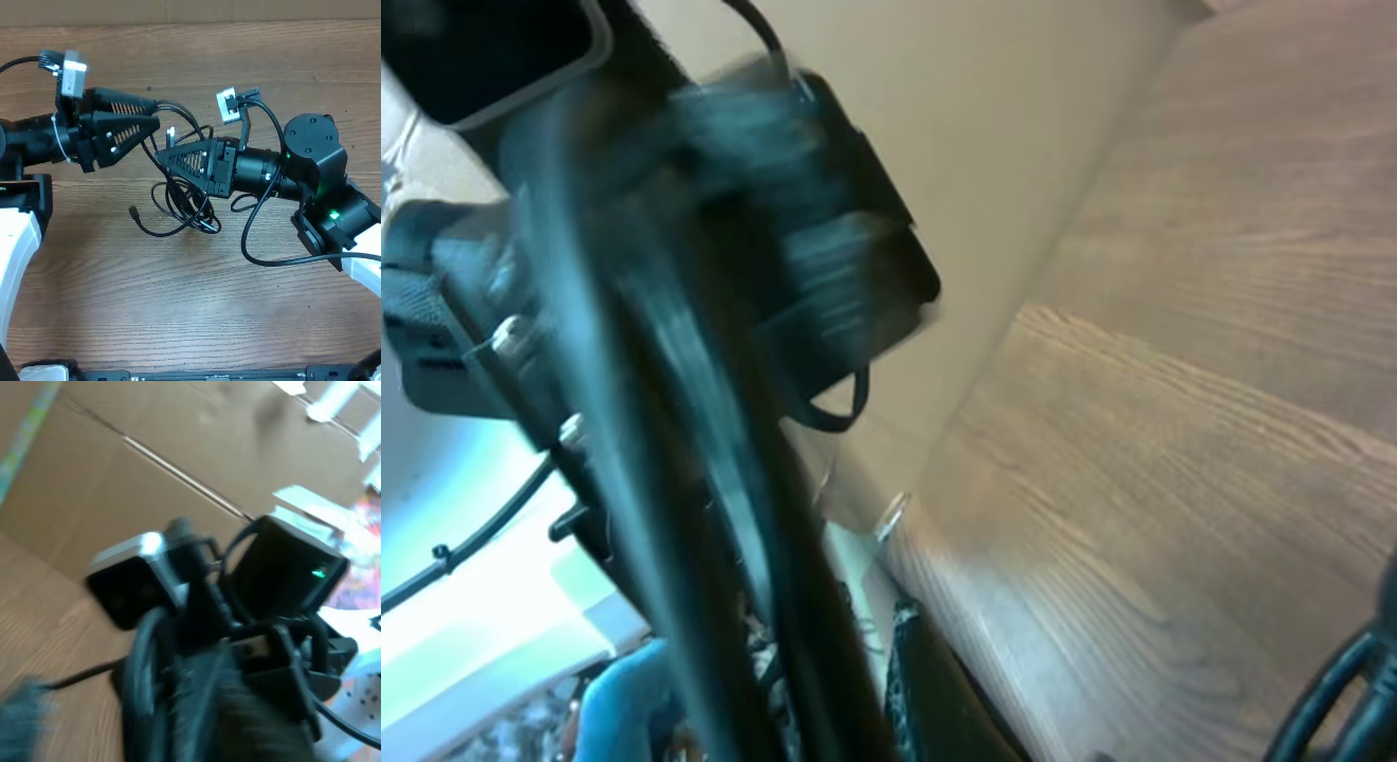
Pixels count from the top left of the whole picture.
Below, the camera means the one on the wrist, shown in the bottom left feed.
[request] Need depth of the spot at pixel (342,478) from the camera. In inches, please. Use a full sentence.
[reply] The z-distance from the camera to the spot at pixel (342,478) is 37 inches.
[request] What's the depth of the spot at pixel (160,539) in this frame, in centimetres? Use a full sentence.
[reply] Seen from the camera, the spot at pixel (160,539) lies at a depth of 17 centimetres.
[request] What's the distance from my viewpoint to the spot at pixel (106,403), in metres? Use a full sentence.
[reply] The z-distance from the camera to the spot at pixel (106,403) is 0.87 metres.
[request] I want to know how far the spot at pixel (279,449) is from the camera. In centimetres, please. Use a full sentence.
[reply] The distance from the camera to the spot at pixel (279,449) is 92 centimetres.
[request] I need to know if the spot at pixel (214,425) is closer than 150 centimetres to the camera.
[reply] Yes
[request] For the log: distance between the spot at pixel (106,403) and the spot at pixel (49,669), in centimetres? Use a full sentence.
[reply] The actual distance between the spot at pixel (106,403) and the spot at pixel (49,669) is close to 68 centimetres.
